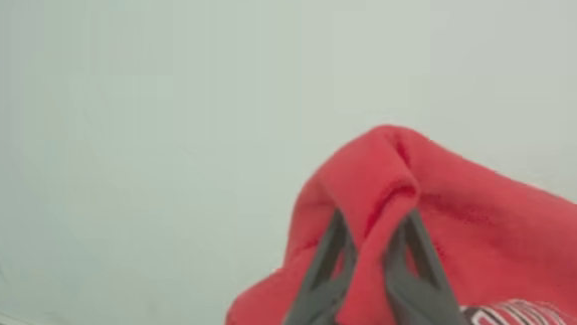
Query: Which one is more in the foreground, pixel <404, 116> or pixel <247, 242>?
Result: pixel <404, 116>
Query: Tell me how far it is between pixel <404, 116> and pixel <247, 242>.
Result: 224 millimeters
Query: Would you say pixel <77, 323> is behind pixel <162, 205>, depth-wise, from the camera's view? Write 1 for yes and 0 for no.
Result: 1
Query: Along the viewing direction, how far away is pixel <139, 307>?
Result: 642 millimeters
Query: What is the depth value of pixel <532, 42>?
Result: 341 millimeters
